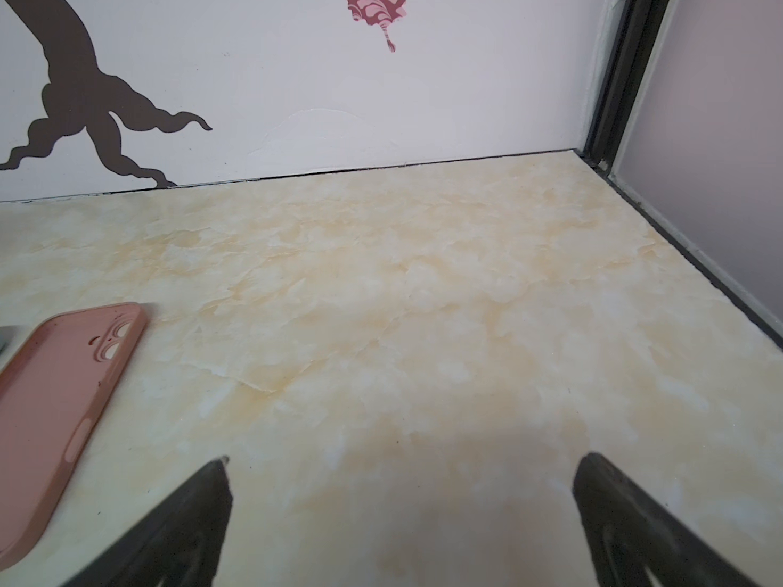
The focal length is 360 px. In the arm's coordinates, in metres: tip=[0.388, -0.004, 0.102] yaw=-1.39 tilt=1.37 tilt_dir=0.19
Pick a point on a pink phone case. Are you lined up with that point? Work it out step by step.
Pink phone case: pixel (23, 439)
Spot straight below the gripper: (411, 581)
Error right in the image: about -0.219 m
Error up in the image: about 0.064 m
Image right, in the arm's axes = (cos(yaw), sin(yaw)) = (cos(-1.39), sin(-1.39)) = (0.180, -0.984)
Image up, in the arm's axes = (-sin(yaw), cos(yaw)) = (0.984, 0.180)
Move = error right * image right + error up * image up = -0.219 * (0.180, -0.984) + 0.064 * (0.984, 0.180) = (0.024, 0.227) m
Goal = tip + move = (0.388, -0.004) + (0.024, 0.227) = (0.412, 0.223) m
Length of the move = sqrt(0.024^2 + 0.227^2) = 0.228 m
Lined up (within 0.02 m)? 0.228 >= 0.02, so no
